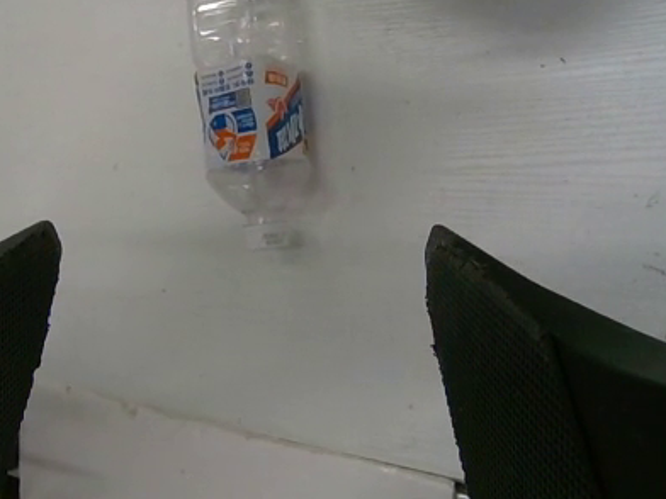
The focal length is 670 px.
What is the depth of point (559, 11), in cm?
40.9
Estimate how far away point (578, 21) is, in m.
0.403
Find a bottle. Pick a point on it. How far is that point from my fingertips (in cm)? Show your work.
Where the fingertips would meet: at (240, 237), depth ≈ 14.9 cm
Bottle: at (247, 43), depth ≈ 47.1 cm
Ahead = object depth - fingertip depth = 47.1 - 14.9 = 32.2 cm
Right of the fingertips ≈ -0.9 cm
Down from the fingertips ≈ -10.1 cm
Distance = √(ahead² + right² + down²) = √(32.2² + (-0.9)² + (-10.1)²) = 33.8 cm
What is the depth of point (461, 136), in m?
0.436
